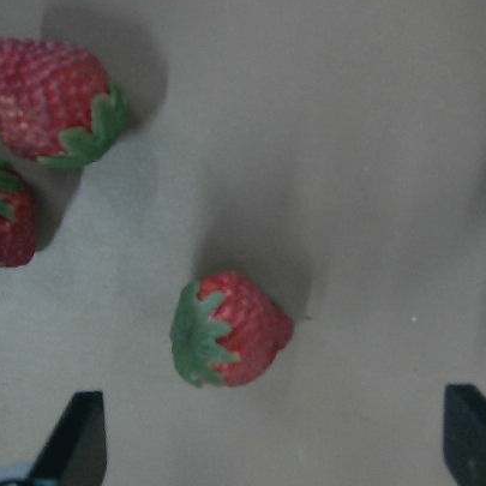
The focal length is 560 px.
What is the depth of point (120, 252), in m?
0.171
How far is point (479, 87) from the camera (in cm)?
14.9
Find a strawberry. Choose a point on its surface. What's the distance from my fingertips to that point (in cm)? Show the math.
Where the fingertips would meet: pixel (271, 400), depth ≈ 16.0 cm
Strawberry: pixel (231, 330), depth ≈ 14.7 cm
Ahead = object depth − fingertip depth = 14.7 − 16.0 = -1.3 cm
Right of the fingertips ≈ -1.2 cm
Down from the fingertips ≈ -2.3 cm
Total distance = √(ahead² + right² + down²) = √((-1.3)² + (-1.2)² + (-2.3)²) = 2.9 cm
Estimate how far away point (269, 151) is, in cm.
15.8
